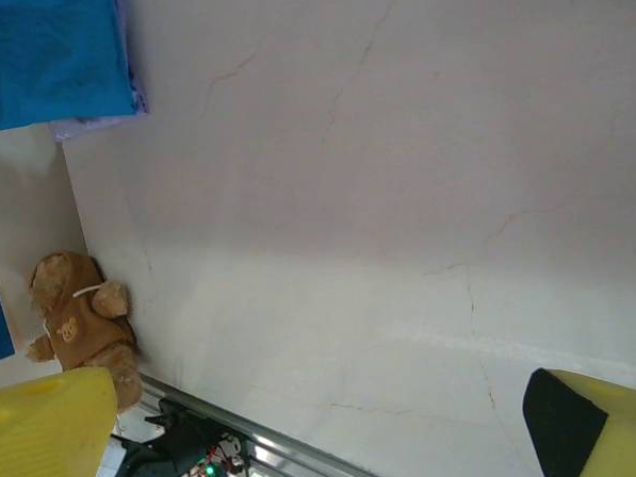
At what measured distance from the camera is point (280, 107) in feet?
1.27

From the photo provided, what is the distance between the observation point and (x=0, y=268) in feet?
2.20

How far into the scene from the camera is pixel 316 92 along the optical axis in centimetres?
35.8

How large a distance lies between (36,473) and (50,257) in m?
0.71

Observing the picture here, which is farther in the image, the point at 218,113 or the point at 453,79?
the point at 218,113

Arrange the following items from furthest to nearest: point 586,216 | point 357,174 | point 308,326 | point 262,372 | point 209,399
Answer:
1. point 209,399
2. point 262,372
3. point 308,326
4. point 357,174
5. point 586,216

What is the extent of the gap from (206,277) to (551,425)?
0.47 m

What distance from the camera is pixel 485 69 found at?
0.27 metres

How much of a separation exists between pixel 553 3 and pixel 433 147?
0.11 meters

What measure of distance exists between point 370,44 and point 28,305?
2.315 feet

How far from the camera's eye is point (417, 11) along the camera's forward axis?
291 millimetres

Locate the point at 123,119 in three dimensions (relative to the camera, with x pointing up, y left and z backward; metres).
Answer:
(0.156, 0.257, -0.547)

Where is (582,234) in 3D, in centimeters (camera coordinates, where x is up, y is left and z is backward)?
(0.2, -16.6, -26.2)

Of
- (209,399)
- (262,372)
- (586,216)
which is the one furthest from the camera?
(209,399)

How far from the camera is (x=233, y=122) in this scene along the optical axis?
0.43 metres

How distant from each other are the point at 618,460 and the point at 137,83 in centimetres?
56.1

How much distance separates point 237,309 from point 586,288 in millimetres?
358

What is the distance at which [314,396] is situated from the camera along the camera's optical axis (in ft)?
1.48

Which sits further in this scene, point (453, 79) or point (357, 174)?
point (357, 174)

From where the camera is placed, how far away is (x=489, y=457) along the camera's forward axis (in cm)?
33.8

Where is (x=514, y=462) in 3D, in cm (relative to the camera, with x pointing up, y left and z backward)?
(-17.6, -15.4, -32.6)

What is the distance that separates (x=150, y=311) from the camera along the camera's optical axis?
63.1 cm

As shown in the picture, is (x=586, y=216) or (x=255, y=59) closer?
(x=586, y=216)
